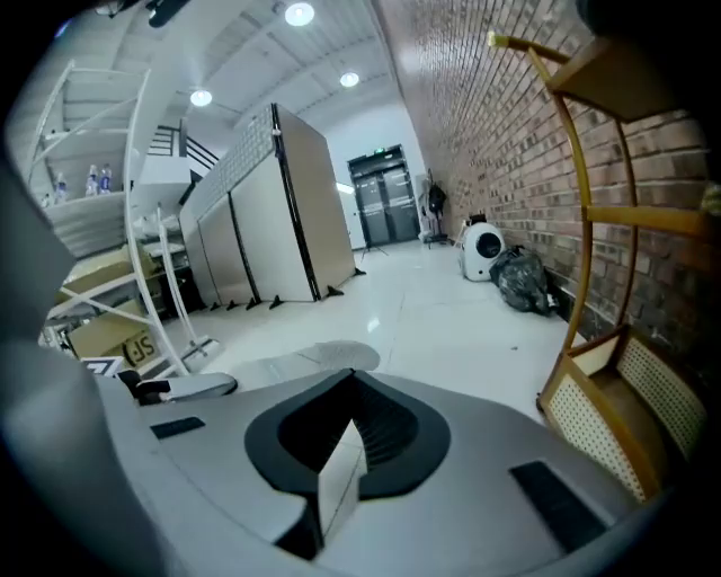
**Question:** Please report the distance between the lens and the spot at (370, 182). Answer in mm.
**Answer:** 5066 mm

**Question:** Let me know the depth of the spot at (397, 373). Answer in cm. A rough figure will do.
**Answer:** 52 cm

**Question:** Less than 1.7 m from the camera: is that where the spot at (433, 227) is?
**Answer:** no

